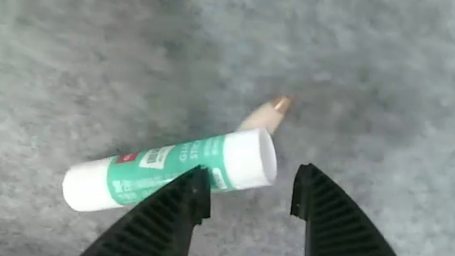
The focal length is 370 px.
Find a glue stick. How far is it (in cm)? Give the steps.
Position in the image: (168, 166)
Edges: (63, 190), (275, 154)
Size in pixels = √((275 - 63)² + (190 - 154)²) = 215 px
Actual size ≈ 8.3 cm
Depth = focal length · actual size / size in pixels = 370 · 8.3 / 215 = 14.3 cm
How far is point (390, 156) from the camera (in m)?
0.14
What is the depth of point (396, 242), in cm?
17.1
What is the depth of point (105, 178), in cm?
13.8
